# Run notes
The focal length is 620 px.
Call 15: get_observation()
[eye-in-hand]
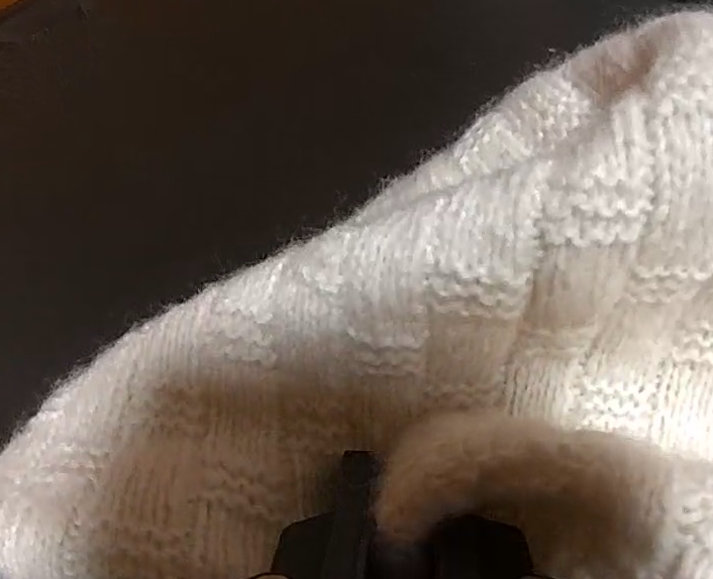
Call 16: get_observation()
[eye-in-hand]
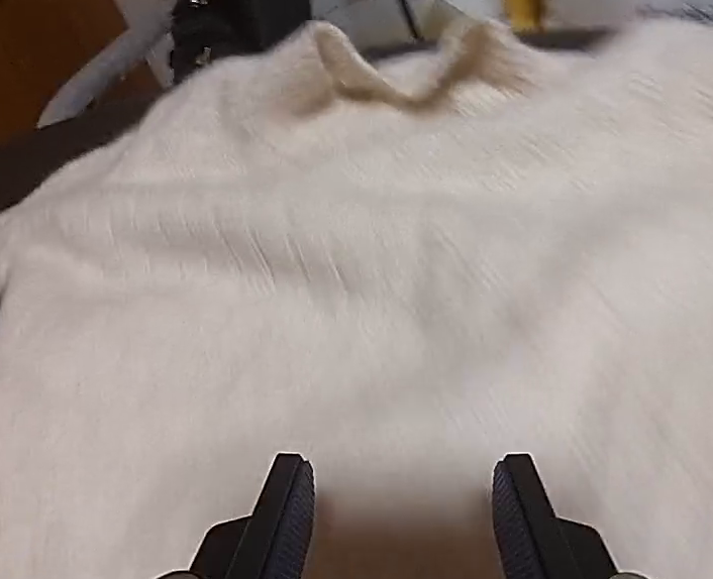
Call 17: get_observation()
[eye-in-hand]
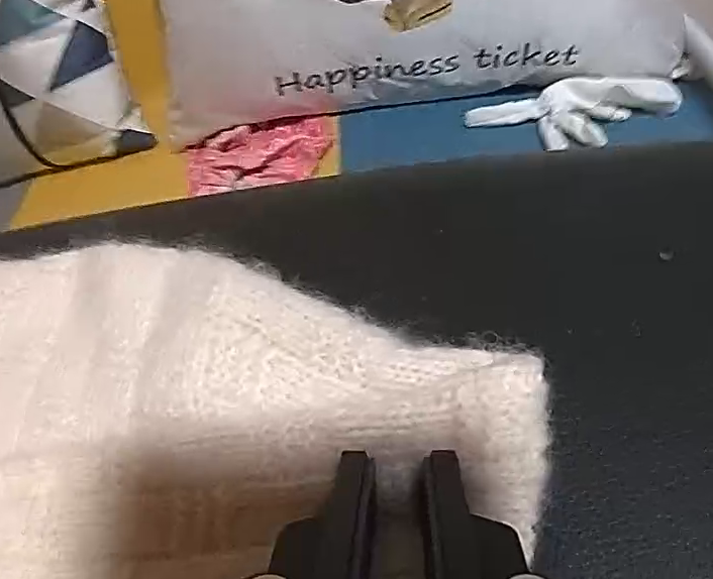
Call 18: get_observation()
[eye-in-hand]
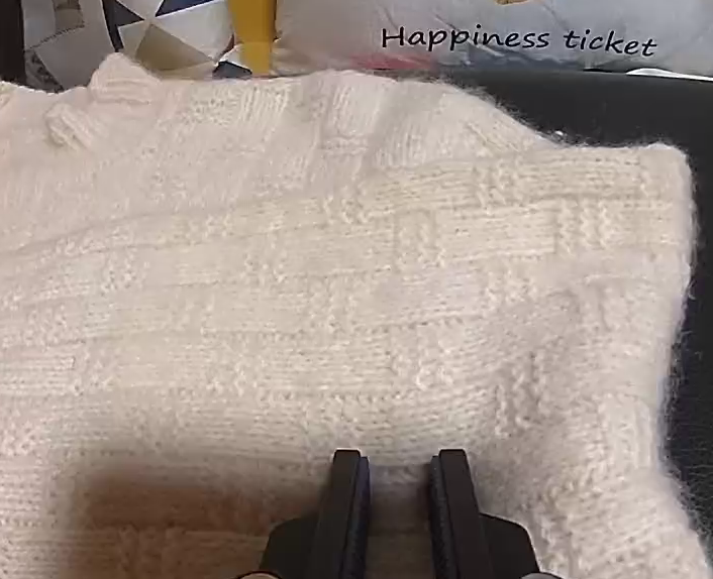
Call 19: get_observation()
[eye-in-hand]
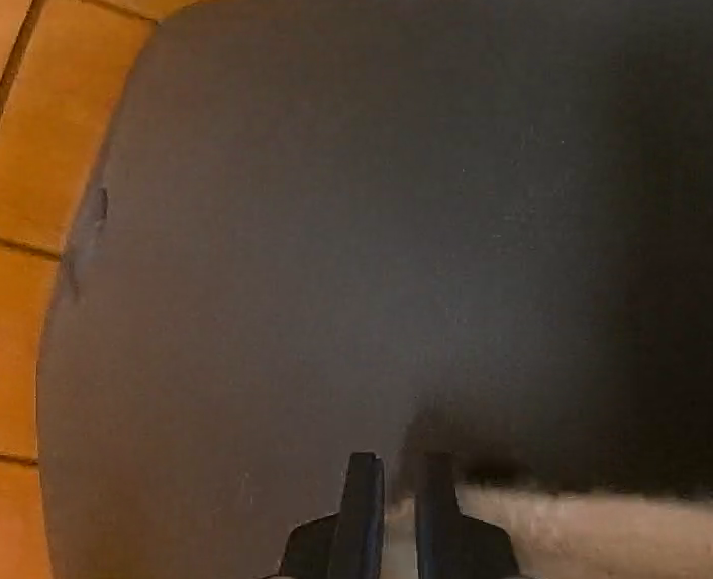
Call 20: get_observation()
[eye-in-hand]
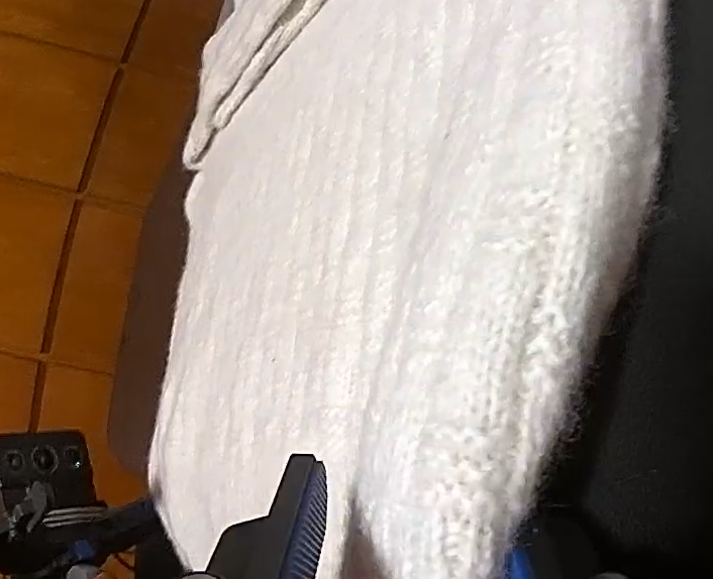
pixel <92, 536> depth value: 40.2 centimeters
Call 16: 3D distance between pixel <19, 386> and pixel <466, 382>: 21.3 centimeters
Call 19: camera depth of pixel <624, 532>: 8.6 centimeters
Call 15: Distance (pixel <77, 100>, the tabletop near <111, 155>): 10.6 centimeters
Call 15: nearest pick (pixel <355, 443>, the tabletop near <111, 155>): pixel <355, 443>
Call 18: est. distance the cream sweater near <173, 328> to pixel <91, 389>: 2.6 centimeters
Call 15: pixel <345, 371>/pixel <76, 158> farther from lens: pixel <76, 158>
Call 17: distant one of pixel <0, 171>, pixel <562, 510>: pixel <0, 171>
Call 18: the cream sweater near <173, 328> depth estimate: 15.2 centimeters
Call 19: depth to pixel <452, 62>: 15.3 centimeters
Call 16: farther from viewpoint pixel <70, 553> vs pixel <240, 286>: pixel <240, 286>
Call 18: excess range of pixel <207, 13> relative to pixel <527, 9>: 9.1 centimeters
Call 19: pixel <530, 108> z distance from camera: 12.7 centimeters
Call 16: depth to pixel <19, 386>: 27.0 centimeters
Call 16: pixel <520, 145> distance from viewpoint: 27.5 centimeters
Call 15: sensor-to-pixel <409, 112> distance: 29.5 centimeters
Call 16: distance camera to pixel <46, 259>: 33.3 centimeters
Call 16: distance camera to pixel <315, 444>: 19.9 centimeters
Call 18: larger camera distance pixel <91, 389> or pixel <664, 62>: pixel <664, 62>
